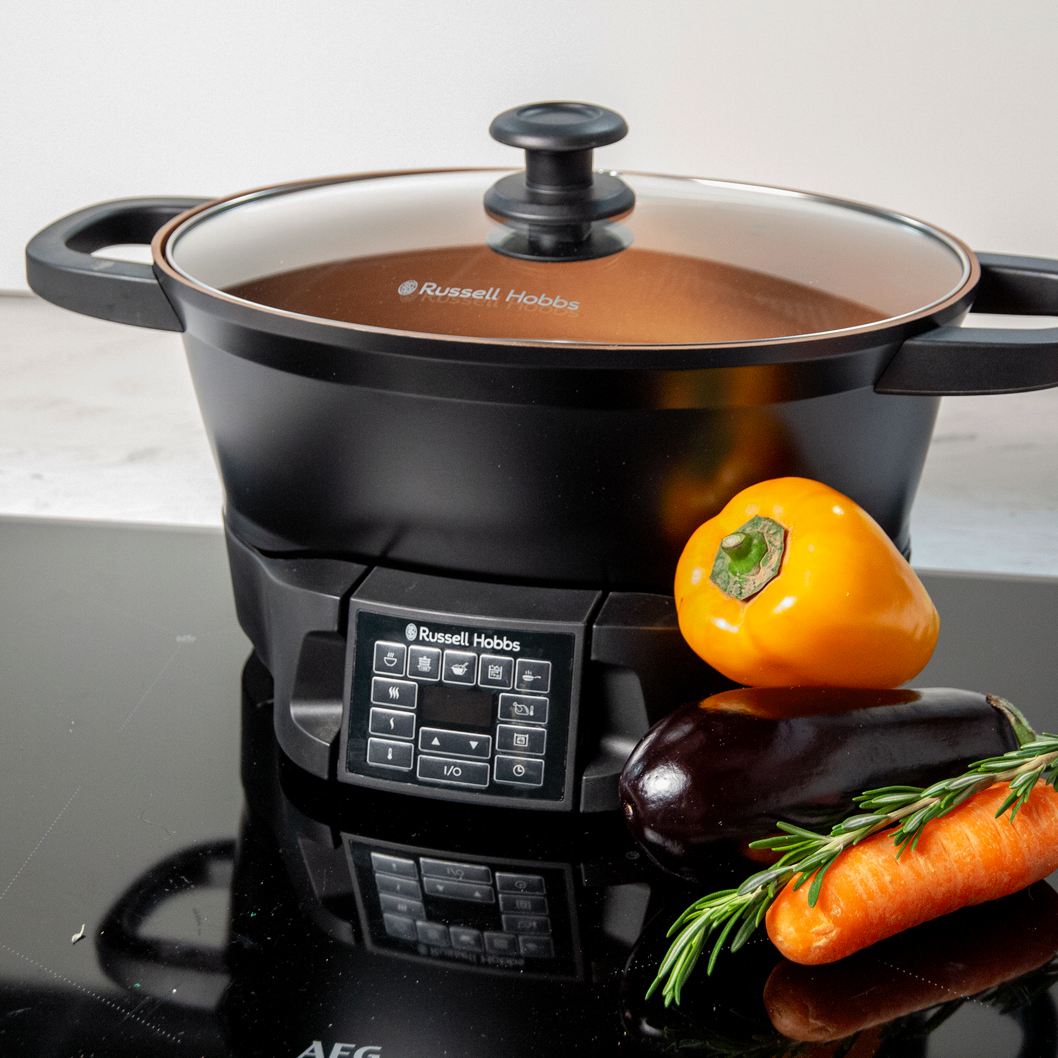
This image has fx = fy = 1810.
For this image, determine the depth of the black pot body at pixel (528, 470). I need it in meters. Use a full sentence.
Looking through the camera, the black pot body at pixel (528, 470) is about 0.647 meters away.
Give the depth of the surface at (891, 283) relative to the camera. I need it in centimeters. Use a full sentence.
From the lens, the surface at (891, 283) is about 70.4 centimeters away.
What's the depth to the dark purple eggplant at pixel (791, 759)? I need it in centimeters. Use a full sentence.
The dark purple eggplant at pixel (791, 759) lies at roughly 61.6 centimeters from the camera.
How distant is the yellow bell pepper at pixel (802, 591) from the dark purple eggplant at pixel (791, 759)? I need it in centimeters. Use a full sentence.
In the real scene, the dark purple eggplant at pixel (791, 759) and the yellow bell pepper at pixel (802, 591) are separated by 6.0 centimeters, point to point.
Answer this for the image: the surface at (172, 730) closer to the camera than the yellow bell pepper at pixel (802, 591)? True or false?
False.
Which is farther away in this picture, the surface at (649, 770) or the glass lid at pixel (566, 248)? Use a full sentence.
Comparing the glass lid at pixel (566, 248) and the surface at (649, 770), the more distant object is the glass lid at pixel (566, 248).
